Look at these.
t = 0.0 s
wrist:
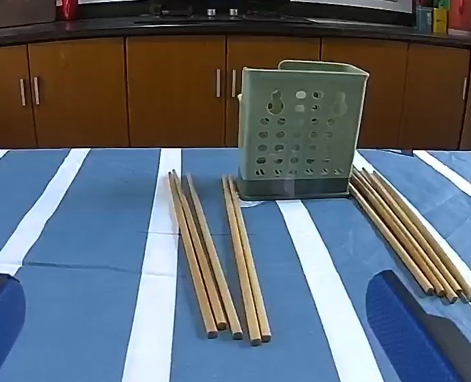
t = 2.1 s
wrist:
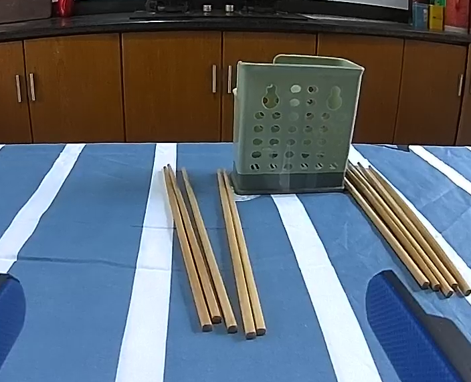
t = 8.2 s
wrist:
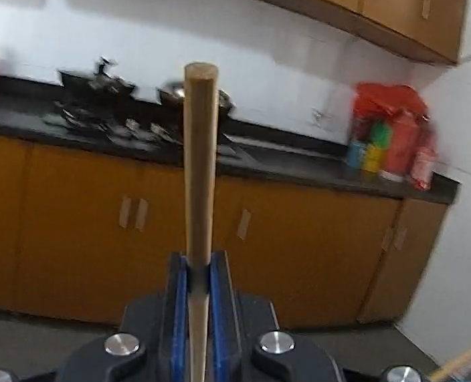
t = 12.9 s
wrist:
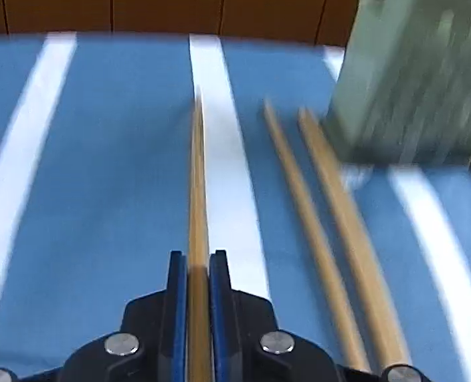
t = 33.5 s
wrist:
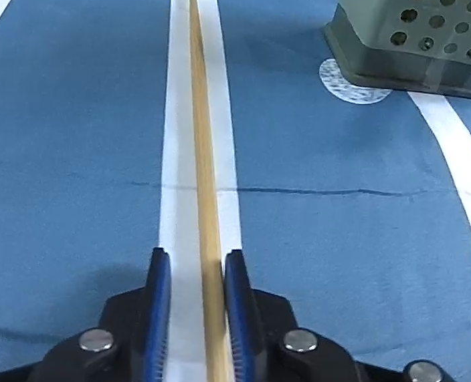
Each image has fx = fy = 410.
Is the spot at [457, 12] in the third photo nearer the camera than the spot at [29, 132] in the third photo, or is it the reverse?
The spot at [29, 132] in the third photo.
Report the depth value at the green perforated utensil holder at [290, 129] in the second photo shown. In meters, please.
About 0.43 m.
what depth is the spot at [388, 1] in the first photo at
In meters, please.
About 2.07 m.
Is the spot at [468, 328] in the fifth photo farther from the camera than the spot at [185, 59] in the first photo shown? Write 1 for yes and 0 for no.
0
